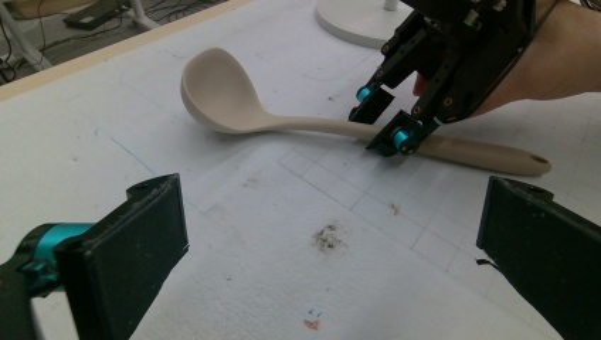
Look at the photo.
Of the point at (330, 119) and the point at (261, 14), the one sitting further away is the point at (261, 14).
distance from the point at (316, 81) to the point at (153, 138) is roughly 172 millimetres
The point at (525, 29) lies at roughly 177 millimetres from the camera.
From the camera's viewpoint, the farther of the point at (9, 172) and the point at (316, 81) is the point at (316, 81).
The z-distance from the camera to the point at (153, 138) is 268 millimetres.
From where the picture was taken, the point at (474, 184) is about 237 millimetres away.
